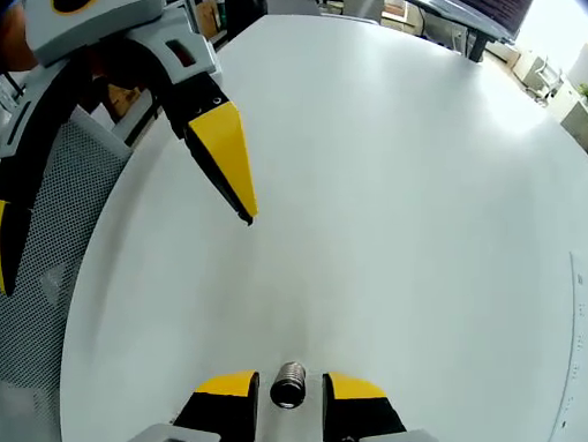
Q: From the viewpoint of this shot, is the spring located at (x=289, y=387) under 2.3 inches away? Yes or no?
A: no
